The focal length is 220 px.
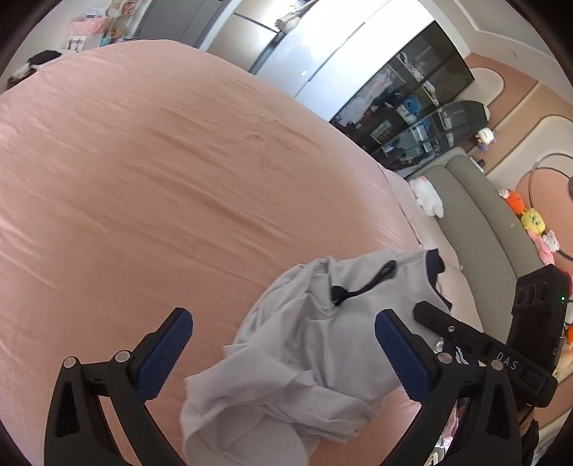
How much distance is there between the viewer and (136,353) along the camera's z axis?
6.4 centimetres

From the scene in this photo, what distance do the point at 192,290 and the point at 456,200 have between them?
5.019 feet

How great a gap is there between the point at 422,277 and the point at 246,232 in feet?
0.696

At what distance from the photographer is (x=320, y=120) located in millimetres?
1001

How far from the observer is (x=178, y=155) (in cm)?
28.1

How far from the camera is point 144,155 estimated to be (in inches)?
9.49

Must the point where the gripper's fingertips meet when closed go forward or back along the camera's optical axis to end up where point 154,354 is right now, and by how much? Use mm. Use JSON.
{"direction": "back", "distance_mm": 63}

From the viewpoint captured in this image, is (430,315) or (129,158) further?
(129,158)

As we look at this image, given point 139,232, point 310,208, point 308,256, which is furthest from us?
point 310,208

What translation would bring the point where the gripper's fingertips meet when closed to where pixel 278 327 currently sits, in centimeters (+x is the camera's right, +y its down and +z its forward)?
(-0.5, 3.4, 5.0)

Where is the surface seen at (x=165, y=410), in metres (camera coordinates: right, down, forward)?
(-0.093, 0.129, 0.120)

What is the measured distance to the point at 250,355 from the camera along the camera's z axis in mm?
151

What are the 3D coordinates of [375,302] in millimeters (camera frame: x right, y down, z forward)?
(93, 57, 204)

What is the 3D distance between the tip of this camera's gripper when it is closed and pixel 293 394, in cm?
9.1

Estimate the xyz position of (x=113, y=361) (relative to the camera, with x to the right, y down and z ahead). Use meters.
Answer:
(-0.063, 0.043, 0.055)

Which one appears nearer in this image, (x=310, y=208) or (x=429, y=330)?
(x=429, y=330)

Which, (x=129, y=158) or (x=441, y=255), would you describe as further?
(x=441, y=255)

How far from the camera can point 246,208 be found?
12.10 inches

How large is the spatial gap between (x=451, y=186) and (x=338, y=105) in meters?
1.160

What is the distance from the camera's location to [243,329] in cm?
19.7

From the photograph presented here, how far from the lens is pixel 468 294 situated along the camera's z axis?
77.7 centimetres

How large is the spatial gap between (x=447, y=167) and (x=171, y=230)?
1796 mm

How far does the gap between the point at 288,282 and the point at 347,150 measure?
895mm

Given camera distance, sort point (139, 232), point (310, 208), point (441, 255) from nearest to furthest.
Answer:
point (139, 232) → point (310, 208) → point (441, 255)

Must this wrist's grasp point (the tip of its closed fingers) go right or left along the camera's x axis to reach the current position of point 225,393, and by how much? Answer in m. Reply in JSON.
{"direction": "left", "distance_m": 0.042}

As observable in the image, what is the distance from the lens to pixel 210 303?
0.656 ft

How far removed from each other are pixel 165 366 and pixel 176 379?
0.096 meters
